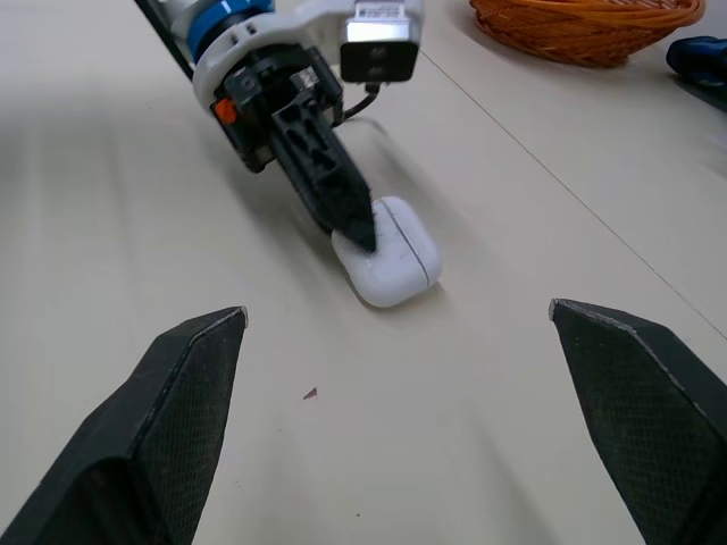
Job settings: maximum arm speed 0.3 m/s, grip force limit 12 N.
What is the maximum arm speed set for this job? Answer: The maximum arm speed is set to 0.3 m/s.
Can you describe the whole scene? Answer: The view looks down on a pale tabletop, with two dark textured gripper fingers at the lower left and right edges. Near the middle, another robot arm with a black gripper reaches down to a small white rounded case. An orange-brown woven basket and part of a dark blue object are at the top right.
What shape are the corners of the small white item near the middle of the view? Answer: Smoothly rounded
Compute the depth of the white earbud case seen at x=392, y=267 in camera coordinates. (in meters) No need to be exact. Number only. Answer: 0.22
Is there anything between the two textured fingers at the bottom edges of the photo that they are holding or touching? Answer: No, those two fingers are open and not holding or touching anything.
